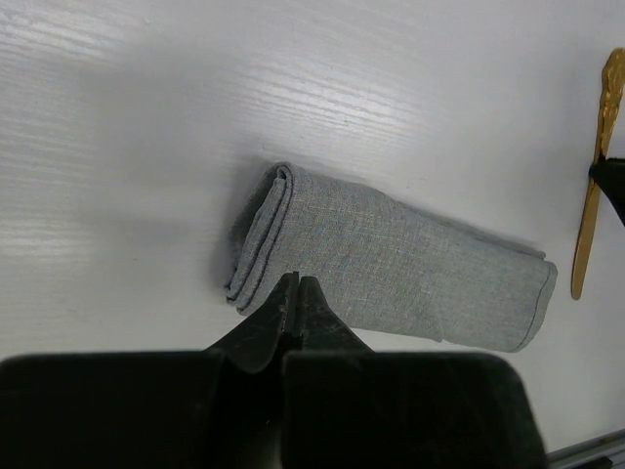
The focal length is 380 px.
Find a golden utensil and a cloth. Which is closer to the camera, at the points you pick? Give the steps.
Golden utensil: pixel (593, 195), depth ≈ 33.0 cm
Cloth: pixel (400, 269), depth ≈ 22.7 cm
Depths: 22.7 < 33.0
Closer to the camera: cloth
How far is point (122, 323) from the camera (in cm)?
19.8
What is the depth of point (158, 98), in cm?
17.0
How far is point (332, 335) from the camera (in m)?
0.09
